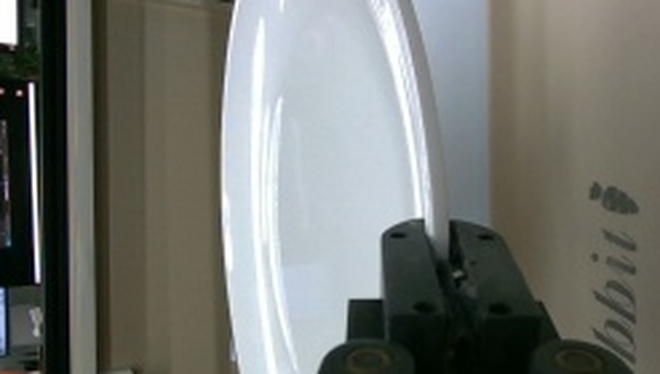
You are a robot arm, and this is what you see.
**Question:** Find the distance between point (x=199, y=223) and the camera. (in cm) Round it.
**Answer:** approximately 158 cm

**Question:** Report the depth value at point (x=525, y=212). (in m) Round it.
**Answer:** approximately 0.23 m

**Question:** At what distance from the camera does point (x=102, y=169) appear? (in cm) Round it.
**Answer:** approximately 148 cm

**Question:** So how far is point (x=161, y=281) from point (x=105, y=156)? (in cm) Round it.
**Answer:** approximately 34 cm

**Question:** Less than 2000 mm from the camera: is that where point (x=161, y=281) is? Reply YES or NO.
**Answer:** YES

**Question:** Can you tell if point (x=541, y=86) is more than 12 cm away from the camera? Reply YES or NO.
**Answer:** YES

